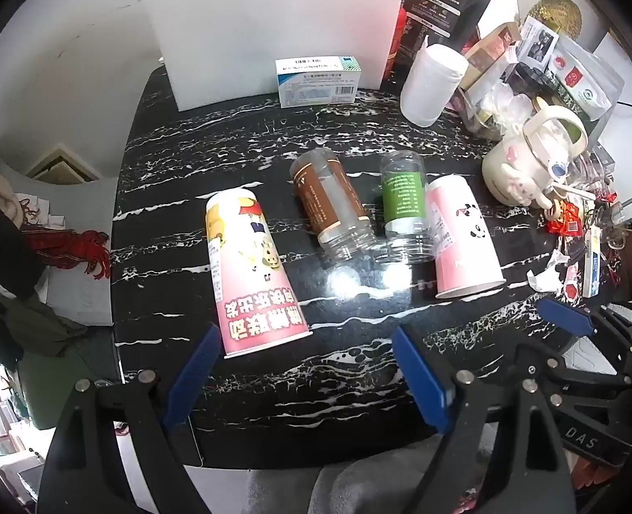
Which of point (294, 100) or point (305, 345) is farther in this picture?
point (294, 100)

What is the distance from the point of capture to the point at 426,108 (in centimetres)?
31.9

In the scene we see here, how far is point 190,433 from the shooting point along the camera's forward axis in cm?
24.0

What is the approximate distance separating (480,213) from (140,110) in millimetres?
608

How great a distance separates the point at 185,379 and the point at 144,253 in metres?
0.296

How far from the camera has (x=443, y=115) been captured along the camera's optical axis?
14.53 inches

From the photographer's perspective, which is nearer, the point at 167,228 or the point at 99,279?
the point at 167,228

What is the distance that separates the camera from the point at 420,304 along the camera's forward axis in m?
0.296

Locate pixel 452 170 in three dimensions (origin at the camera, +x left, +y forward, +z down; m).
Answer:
(-0.218, 0.342, -0.135)

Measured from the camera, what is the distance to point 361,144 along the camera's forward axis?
341 mm

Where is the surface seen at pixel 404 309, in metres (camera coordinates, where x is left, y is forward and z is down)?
(-0.110, 0.294, 0.065)

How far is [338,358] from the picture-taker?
0.916ft

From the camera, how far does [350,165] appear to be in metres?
0.332

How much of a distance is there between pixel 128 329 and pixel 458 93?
2.166ft

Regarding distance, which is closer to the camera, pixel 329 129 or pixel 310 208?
pixel 310 208

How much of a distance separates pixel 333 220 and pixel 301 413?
228 millimetres

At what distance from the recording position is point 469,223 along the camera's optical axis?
24.2 cm

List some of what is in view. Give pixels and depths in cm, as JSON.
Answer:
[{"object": "cartoon cup", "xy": [250, 273], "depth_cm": 21.9}, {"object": "green jar", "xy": [404, 207], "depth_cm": 26.1}, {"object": "brown jar", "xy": [332, 207], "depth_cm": 25.3}, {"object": "black marble table", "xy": [246, 125], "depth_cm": 34.2}, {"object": "panda cup", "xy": [461, 244], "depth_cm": 24.0}]
